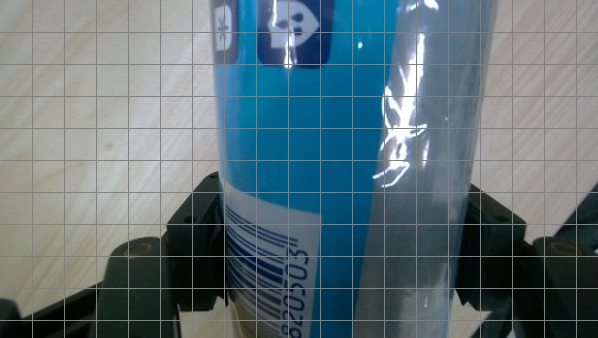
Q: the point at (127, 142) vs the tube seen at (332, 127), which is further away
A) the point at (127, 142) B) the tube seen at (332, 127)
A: A
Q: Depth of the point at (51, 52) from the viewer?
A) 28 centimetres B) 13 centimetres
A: B
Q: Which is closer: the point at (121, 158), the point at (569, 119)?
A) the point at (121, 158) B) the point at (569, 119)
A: A
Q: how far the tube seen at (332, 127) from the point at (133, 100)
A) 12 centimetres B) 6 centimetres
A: A
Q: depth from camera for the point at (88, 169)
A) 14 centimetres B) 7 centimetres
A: A
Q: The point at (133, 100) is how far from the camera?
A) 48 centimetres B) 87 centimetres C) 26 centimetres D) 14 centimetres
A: D
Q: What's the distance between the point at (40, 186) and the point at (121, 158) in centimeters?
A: 4 centimetres
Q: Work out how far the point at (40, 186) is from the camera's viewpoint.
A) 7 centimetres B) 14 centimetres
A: B
